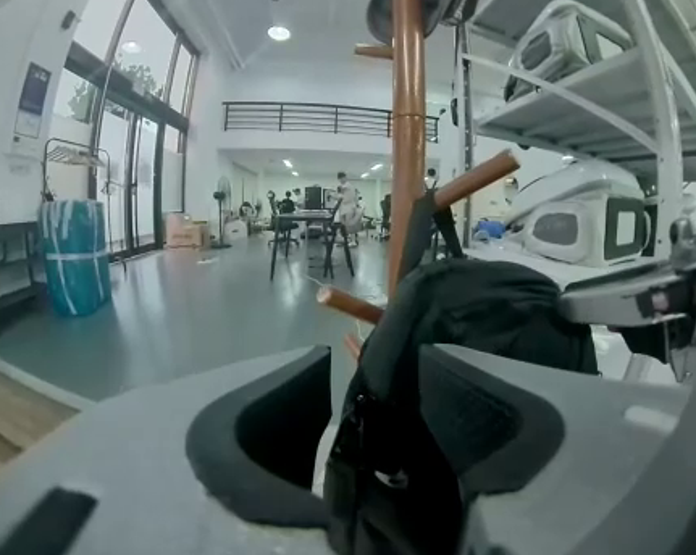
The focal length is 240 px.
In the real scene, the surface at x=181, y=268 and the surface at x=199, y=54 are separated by 15.8 feet, point to point.
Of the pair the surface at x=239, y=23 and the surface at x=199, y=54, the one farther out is the surface at x=199, y=54.
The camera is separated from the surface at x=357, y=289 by 8.3 feet.
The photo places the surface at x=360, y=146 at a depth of 17.2 feet.
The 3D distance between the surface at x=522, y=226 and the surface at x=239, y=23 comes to 19.8 feet.
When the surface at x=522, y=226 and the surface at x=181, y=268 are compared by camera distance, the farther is the surface at x=181, y=268.
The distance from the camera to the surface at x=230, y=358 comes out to 4.7 feet.
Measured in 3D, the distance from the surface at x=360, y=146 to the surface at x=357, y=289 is 13.8 feet.
